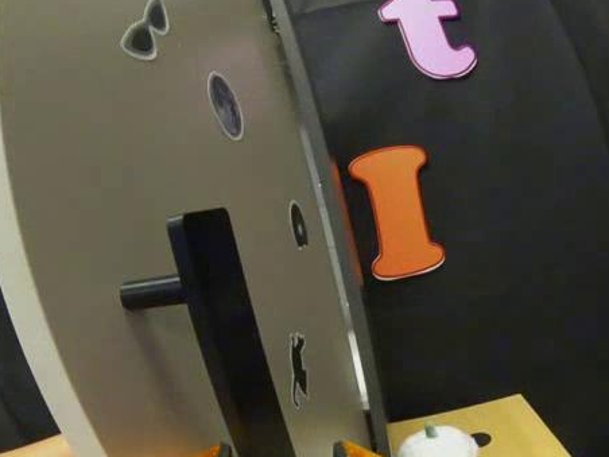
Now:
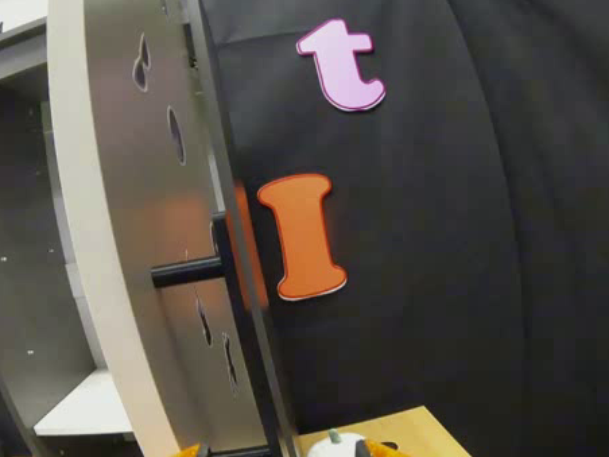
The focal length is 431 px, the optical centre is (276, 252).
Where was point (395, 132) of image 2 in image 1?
[489, 102]
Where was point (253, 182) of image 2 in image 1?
[345, 155]
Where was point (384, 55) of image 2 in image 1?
[471, 22]
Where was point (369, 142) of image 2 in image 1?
[464, 112]
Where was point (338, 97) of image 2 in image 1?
[428, 65]
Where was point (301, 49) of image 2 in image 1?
[383, 16]
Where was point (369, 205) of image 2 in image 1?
[467, 179]
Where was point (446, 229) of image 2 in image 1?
[548, 205]
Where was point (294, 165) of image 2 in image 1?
[387, 136]
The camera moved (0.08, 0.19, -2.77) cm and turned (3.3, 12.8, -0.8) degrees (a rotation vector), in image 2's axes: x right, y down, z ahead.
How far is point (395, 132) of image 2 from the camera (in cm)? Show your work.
Same point in image 1: (489, 102)
Lens distortion: too large to triangulate
Depth by eye ≈ 70.6 cm
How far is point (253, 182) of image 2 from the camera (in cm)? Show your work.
Same point in image 1: (345, 155)
Lens distortion: too large to triangulate
Depth by eye ≈ 67.2 cm
